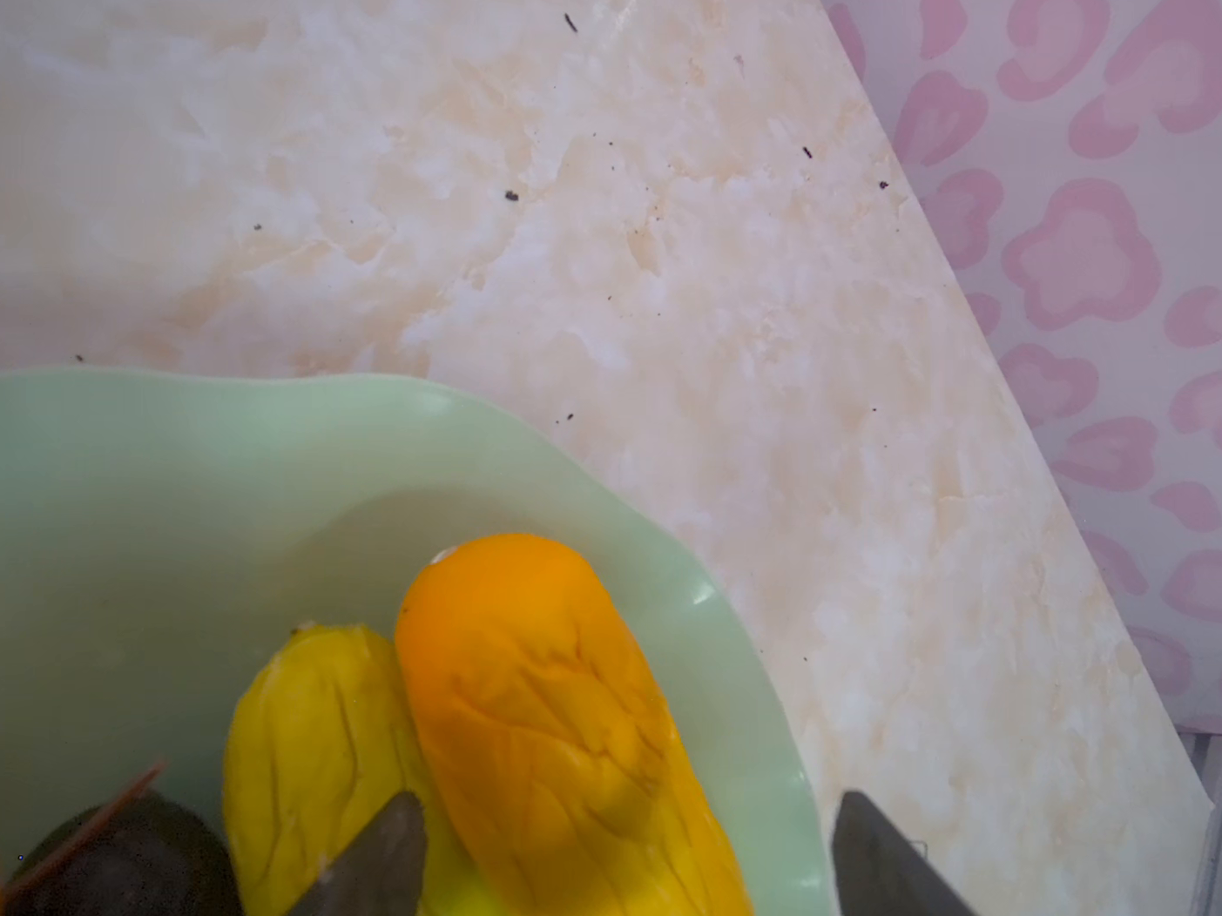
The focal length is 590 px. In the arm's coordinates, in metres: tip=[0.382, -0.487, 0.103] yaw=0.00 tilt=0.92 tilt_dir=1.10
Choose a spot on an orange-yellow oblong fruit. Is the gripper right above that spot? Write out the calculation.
Orange-yellow oblong fruit: at (573, 798)
Going straight down, the gripper lands at: (590, 817)
Error right in the picture ≈ -0.003 m
Error up in the picture ≈ 0.003 m
Picture right, in the arm's axes = (cos(yaw), sin(yaw)) = (cos(0.00), sin(0.00)) = (1.000, 0.000)
Picture up, in the arm's axes = (-sin(yaw), cos(yaw)) = (0.000, 1.000)
Move = error right · picture right + error up · picture up = -0.003 · (1.000, 0.000) + 0.003 · (0.000, 1.000) = (-0.003, 0.003) m
Goal = tip + move = (0.382, -0.487) + (-0.003, 0.003) = (0.379, -0.484) m
Distance to move = √((-0.003)² + 0.003²) = 0.004 m
Lined up (within 0.02 m)? 0.004 < 0.02, so yes
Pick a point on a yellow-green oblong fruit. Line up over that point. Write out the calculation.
Yellow-green oblong fruit: at (324, 750)
Going straight down, the gripper lands at: (590, 817)
Error right in the picture ≈ -0.041 m
Error up in the picture ≈ 0.010 m
Picture right, in the arm's axes = (cos(yaw), sin(yaw)) = (cos(0.00), sin(0.00)) = (1.000, 0.000)
Picture up, in the arm's axes = (-sin(yaw), cos(yaw)) = (0.000, 1.000)
Move = error right · picture right + error up · picture up = -0.041 · (1.000, 0.000) + 0.010 · (0.000, 1.000) = (-0.041, 0.010) m
Goal = tip + move = (0.382, -0.487) + (-0.041, 0.010) = (0.341, -0.477) m
Distance to move = √((-0.041)² + 0.010²) = 0.042 m
Lined up to begin with (within 0.02 m)? 0.042 ≥ 0.02, so no
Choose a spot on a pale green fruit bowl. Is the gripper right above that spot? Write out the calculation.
Pale green fruit bowl: at (80, 537)
Going straight down, the gripper lands at: (590, 817)
Error right in the picture ≈ -0.083 m
Error up in the picture ≈ 0.043 m
Picture right, in the arm's axes = (cos(yaw), sin(yaw)) = (cos(0.00), sin(0.00)) = (1.000, 0.000)
Picture up, in the arm's axes = (-sin(yaw), cos(yaw)) = (0.000, 1.000)
Move = error right · picture right + error up · picture up = -0.083 · (1.000, 0.000) + 0.043 · (0.000, 1.000) = (-0.083, 0.043) m
Goal = tip + move = (0.382, -0.487) + (-0.083, 0.043) = (0.299, -0.444) m
Distance to move = √((-0.083)² + 0.043²) = 0.093 m
Lined up (within 0.02 m)? 0.093 ≥ 0.02, so no
